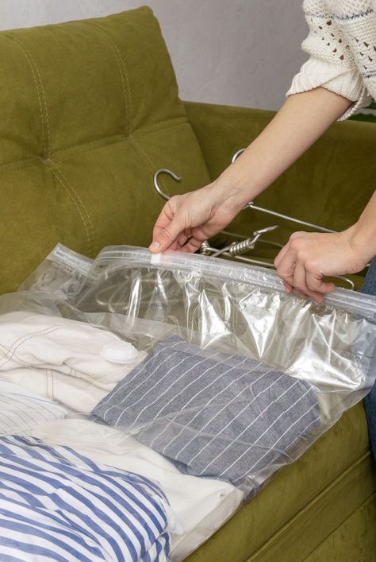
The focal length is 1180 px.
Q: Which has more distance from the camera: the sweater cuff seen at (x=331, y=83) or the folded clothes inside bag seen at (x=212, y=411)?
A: sweater cuff
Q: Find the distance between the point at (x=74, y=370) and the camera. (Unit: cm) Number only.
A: 160
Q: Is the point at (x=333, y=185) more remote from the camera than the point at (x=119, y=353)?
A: Yes
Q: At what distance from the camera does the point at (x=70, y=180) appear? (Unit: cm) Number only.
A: 203
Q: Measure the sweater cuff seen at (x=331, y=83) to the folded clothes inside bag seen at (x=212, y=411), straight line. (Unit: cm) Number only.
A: 54
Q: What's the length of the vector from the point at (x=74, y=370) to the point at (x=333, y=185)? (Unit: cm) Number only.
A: 91
